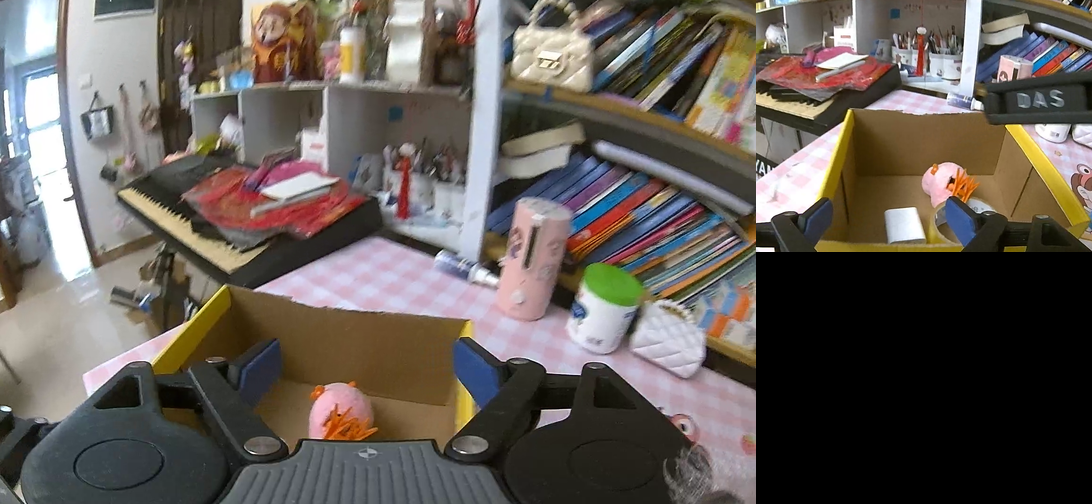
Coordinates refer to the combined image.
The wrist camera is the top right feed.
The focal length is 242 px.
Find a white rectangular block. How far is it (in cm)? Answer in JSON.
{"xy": [904, 225], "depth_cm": 27.0}
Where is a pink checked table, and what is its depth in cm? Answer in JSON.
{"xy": [786, 182], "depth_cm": 36.9}
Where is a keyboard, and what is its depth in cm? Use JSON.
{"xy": [776, 102], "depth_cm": 62.4}
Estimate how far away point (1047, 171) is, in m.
0.23
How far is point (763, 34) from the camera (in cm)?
113.1
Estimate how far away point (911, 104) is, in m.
0.63
